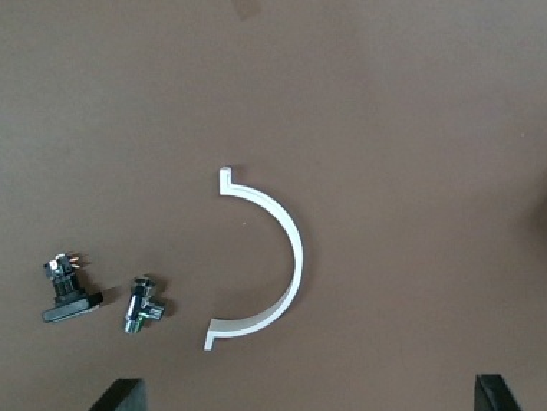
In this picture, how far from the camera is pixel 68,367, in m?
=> Estimated at 0.648 m.
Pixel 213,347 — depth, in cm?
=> I'd estimate 62.9 cm.
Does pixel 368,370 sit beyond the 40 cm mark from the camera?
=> Yes
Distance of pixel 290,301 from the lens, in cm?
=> 60.9 cm or so.
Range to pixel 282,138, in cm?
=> Estimated at 57.6 cm.
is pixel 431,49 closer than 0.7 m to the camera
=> Yes
